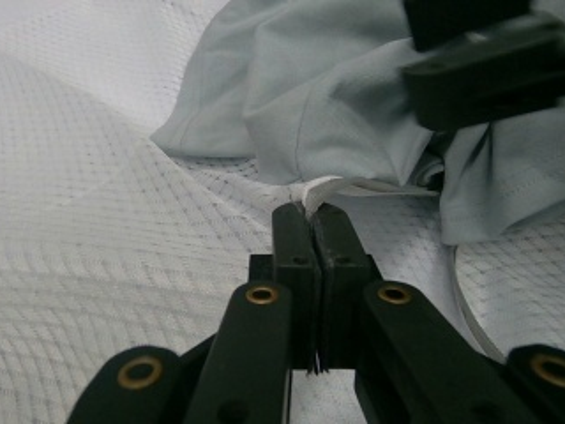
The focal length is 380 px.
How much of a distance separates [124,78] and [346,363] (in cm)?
23.7

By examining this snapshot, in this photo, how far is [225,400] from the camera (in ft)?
0.162

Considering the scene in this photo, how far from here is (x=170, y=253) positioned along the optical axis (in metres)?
0.180

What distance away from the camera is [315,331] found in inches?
3.18

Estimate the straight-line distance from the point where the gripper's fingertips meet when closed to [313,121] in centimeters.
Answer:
4.5

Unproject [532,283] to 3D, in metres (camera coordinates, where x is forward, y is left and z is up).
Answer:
(0.179, -0.114, -0.033)

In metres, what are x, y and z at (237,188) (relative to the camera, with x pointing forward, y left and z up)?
(0.186, 0.022, 0.012)

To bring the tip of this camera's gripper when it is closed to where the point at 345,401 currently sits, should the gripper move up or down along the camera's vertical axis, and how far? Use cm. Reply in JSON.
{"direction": "down", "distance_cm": 6.6}

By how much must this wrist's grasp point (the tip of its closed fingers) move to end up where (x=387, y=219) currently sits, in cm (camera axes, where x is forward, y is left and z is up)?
(7.7, -4.7, 0.4)

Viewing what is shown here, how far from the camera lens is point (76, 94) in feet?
0.778

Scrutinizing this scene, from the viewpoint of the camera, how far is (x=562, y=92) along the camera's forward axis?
8.5cm

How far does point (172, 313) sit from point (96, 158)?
0.337 feet

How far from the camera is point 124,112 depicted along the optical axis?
230 mm

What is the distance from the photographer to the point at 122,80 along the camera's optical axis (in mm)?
247

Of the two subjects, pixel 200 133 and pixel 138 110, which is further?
pixel 138 110

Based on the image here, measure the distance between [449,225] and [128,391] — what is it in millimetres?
151

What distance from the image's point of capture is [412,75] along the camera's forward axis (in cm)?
9.0

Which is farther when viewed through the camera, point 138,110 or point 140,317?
point 138,110

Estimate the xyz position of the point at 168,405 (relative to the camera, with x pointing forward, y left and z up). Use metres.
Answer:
(0.052, 0.016, -0.027)

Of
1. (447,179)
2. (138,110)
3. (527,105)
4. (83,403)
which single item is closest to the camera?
(83,403)

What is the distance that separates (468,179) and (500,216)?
0.020 meters

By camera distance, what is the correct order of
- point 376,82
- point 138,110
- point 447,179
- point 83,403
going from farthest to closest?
1. point 138,110
2. point 447,179
3. point 376,82
4. point 83,403

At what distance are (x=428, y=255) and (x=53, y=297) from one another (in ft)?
0.563

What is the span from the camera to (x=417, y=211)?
0.628ft

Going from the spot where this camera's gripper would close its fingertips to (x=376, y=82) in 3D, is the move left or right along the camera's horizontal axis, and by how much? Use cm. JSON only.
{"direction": "right", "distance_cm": 2.6}

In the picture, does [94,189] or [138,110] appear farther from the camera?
[138,110]
